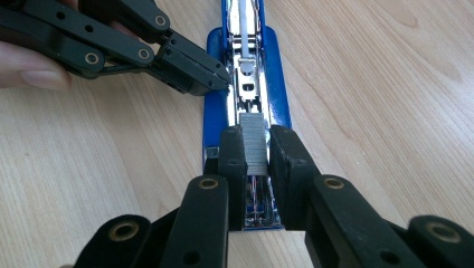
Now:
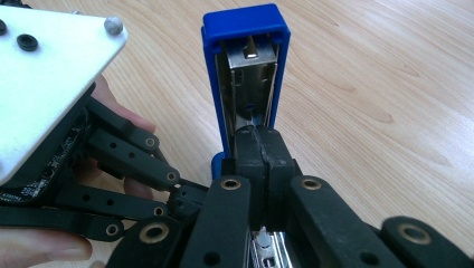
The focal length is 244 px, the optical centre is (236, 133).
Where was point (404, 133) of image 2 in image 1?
[424, 41]
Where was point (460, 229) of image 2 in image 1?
[444, 140]
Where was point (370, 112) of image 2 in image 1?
[395, 12]
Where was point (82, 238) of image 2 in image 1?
[58, 69]
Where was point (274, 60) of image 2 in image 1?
moved
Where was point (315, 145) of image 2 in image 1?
[324, 39]
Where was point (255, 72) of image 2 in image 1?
moved
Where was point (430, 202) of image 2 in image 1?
[426, 113]
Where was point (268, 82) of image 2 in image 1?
moved
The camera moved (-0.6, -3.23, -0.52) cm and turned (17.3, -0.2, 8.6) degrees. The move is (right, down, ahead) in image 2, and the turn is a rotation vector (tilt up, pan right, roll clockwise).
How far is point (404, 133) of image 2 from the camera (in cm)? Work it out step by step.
Same point in image 1: (424, 41)
Lens distortion: small
Corrected for the turn = (424, 41) rotated by (-17.3, 0.2, -8.6) degrees = (401, 94)
Disparity in y = 94 − 133 = -39 px
Pixels from centre = 94 − 133 = -39 px
Depth = (focal length × move down − pixels from centre × move ahead) / disparity = (244 × (-3.23) − (-39) × (-0.52)) / (-39) = (-788.12 − 20.28) / (-39) = -808.4 / (-39) = 20.7 cm
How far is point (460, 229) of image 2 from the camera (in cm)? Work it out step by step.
Same point in image 1: (444, 140)
Lens distortion: small
Corrected for the turn = (444, 140) rotated by (-17.3, 0.2, -8.6) degrees = (457, 183)
Disparity in y = 183 − 229 = -46 px
Pixels from centre = 183 − 133 = 50 px
Depth = (focal length × move down − pixels from centre × move ahead) / disparity = (244 × (-3.23) − 50 × (-0.52)) / (-46) = (-788.12 − (-26)) / (-46) = -762.12 / (-46) = 16.6 cm
